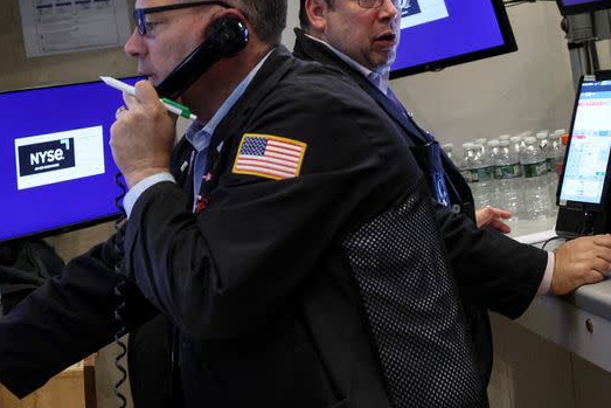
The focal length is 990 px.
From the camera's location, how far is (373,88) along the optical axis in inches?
86.1

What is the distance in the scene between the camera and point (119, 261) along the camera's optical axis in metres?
1.61

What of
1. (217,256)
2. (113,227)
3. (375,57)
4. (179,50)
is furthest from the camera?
(113,227)

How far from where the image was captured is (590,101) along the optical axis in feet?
6.90

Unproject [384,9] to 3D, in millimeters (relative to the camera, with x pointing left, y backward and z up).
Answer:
(-199, -2494, 485)

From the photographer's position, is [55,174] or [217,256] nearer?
[217,256]

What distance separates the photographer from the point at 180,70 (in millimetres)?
1413

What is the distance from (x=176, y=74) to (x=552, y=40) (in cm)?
216

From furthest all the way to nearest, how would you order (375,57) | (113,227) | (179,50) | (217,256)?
(113,227) → (375,57) → (179,50) → (217,256)

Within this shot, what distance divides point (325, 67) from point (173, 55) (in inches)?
8.8

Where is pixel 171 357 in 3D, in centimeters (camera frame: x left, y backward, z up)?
(21, -152, -24)

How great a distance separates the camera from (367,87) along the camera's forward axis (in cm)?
219

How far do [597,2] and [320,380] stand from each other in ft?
5.21

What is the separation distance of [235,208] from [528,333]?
163cm

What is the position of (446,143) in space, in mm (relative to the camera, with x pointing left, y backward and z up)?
(-466, -3285, 200)

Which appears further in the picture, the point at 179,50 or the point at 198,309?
the point at 179,50

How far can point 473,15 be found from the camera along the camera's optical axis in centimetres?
286

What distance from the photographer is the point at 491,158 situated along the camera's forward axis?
9.90 ft

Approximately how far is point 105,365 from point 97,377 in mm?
44

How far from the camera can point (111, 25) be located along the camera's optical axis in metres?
3.12

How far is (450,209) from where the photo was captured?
183 centimetres

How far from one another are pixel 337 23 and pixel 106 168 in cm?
72

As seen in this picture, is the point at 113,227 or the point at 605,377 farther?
the point at 113,227
